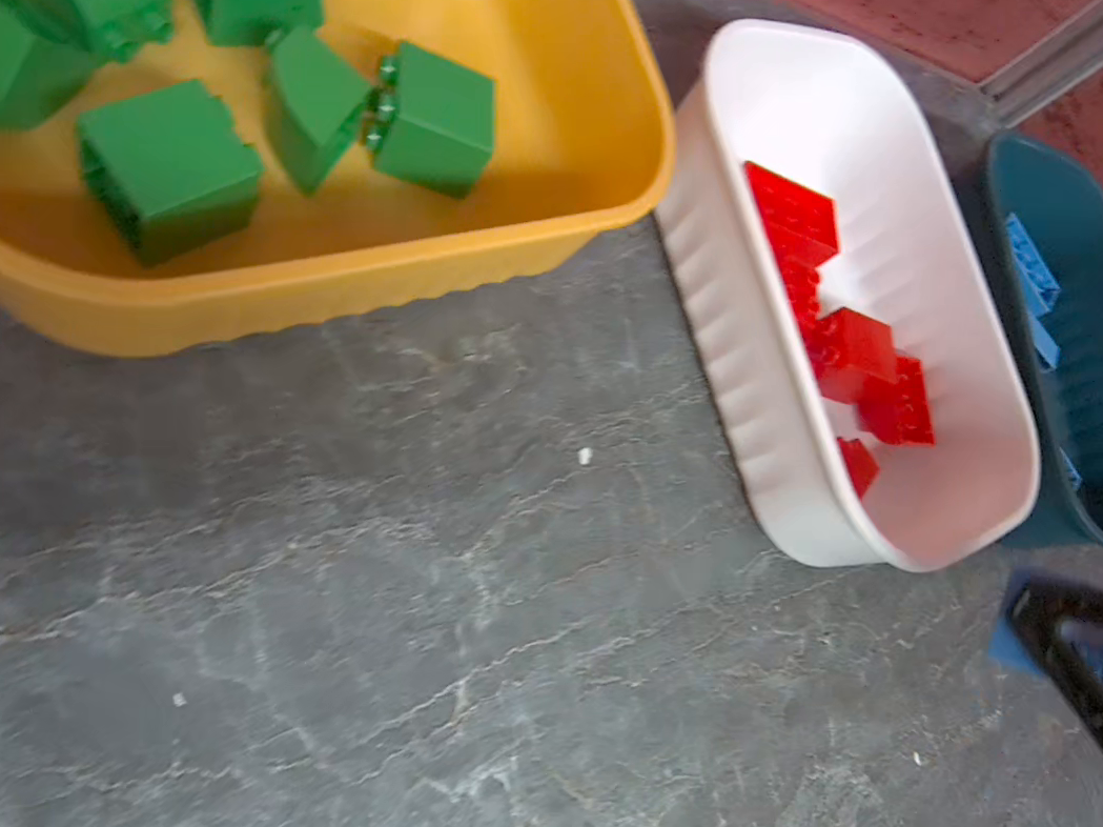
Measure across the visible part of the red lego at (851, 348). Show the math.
Actual size ~ 4.7 cm
Opposite edges: (841, 310), (865, 398)
Size in the image = sqrt((865 - 841)**2 + (398 - 310)**2) = 91 px
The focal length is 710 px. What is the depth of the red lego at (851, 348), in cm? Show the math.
Distance from the camera = focal length * actual size / size in the image = 710 * 4.7 / 91 = 36.7 cm
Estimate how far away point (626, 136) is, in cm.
29.2
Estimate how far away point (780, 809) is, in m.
0.317
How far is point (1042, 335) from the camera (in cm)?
46.4
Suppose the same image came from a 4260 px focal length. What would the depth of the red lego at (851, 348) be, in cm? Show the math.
Distance from the camera = focal length * actual size / size in the image = 4260 * 4.7 / 91 = 220.0 cm
